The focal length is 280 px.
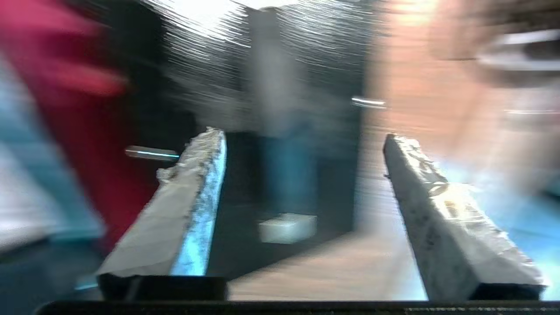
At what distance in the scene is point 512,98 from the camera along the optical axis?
479 mm

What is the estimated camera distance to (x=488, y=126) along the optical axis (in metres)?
0.490

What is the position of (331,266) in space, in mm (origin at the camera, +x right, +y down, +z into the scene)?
(90, 194, 506)

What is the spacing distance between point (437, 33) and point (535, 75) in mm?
227

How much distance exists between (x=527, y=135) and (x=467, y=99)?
173 millimetres

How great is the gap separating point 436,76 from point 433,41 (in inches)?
2.07

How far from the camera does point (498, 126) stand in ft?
1.633

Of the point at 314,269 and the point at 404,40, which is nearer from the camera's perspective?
the point at 404,40

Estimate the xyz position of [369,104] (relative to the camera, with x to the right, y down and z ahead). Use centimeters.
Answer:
(12.0, -7.5, 38.8)

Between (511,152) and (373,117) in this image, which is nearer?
(373,117)

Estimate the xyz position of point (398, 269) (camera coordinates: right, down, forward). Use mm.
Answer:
(245, 233, 589)

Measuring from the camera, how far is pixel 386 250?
0.544 m

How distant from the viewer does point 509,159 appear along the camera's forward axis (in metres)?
0.534

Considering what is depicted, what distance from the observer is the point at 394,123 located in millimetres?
418

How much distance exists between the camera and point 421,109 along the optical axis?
426 mm

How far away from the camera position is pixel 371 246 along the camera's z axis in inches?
20.56

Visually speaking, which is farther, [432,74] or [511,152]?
[511,152]

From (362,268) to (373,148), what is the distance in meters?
0.257

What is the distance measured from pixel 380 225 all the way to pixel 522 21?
373 millimetres

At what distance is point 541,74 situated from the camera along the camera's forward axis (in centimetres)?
46.2

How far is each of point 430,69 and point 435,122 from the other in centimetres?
9.0
